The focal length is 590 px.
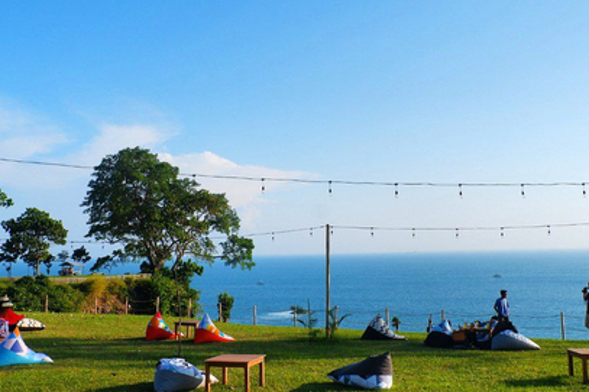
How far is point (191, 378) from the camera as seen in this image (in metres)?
9.27

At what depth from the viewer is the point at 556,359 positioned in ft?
41.1

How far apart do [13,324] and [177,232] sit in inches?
963

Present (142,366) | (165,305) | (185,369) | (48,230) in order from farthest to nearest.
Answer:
(48,230)
(165,305)
(142,366)
(185,369)

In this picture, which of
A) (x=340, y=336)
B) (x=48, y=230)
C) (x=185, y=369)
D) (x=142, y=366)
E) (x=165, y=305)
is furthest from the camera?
(x=48, y=230)

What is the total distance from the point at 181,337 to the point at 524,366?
9656mm

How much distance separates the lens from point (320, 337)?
55.0 ft

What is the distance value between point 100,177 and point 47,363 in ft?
100

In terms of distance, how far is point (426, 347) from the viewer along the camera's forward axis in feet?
49.9

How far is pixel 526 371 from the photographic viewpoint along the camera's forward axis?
36.5 feet

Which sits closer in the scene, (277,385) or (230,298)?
(277,385)

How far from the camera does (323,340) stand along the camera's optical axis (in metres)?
16.6

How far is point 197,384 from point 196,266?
3330 cm

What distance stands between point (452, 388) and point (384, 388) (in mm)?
1138

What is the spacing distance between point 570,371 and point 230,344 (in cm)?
859

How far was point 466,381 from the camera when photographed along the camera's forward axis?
10127 mm

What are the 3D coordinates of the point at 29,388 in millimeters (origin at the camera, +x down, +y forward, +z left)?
(3172, 9969, 4367)

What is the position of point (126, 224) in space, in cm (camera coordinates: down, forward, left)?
(198, 4113, 1161)

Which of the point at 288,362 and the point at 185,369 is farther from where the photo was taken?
the point at 288,362

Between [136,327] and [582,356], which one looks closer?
[582,356]

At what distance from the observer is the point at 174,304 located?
1457 inches

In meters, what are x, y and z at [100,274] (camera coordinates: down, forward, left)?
(5.92, 45.38, 14.73)

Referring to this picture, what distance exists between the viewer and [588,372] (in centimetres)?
1067
